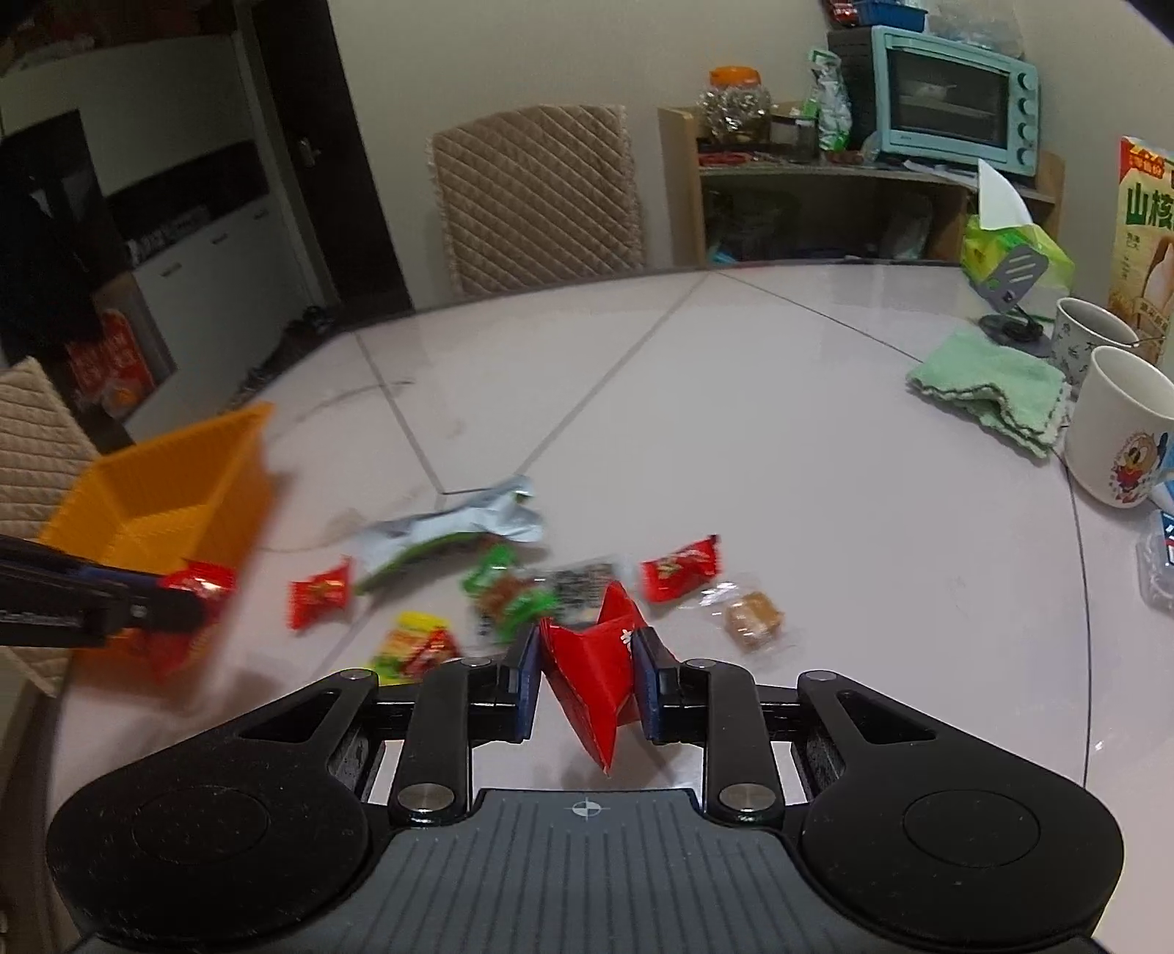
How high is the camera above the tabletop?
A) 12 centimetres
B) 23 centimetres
B

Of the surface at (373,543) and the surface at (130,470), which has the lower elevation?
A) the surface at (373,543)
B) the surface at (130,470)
A

